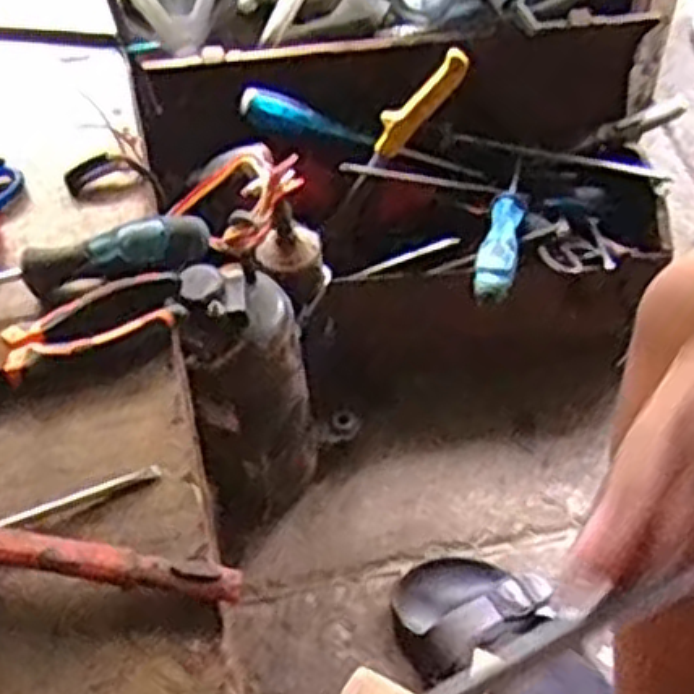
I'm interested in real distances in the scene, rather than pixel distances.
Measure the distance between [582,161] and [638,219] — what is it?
0.235 ft

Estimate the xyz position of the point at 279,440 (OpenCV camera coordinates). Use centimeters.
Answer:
(-5.5, 7.6, 83.9)

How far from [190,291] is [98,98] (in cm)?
15.2

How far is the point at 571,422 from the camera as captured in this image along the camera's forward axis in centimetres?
96.7

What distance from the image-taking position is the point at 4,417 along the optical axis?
1.886 feet

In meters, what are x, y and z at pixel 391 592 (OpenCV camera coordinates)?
(0.036, 0.197, 0.834)

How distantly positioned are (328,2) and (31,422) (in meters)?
0.56

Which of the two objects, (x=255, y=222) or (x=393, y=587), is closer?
(x=255, y=222)

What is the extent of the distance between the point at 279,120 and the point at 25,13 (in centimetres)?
23.4

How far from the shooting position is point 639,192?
0.93m

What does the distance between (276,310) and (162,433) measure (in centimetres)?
22.1

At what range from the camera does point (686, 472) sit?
17.3cm

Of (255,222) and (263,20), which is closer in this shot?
(255,222)

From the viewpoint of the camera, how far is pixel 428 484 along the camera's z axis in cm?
90.6

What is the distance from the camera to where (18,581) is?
0.50 meters

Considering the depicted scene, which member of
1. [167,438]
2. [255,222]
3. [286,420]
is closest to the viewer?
[167,438]

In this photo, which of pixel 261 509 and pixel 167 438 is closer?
pixel 167 438

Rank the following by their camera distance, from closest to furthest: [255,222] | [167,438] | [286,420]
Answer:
1. [167,438]
2. [255,222]
3. [286,420]

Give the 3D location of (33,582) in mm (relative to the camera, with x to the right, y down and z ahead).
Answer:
(-154, 116, 503)

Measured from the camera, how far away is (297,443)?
2.829 ft

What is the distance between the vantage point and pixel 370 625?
836 millimetres

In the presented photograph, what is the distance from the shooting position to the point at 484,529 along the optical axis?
888 millimetres

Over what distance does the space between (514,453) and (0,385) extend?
49.3cm
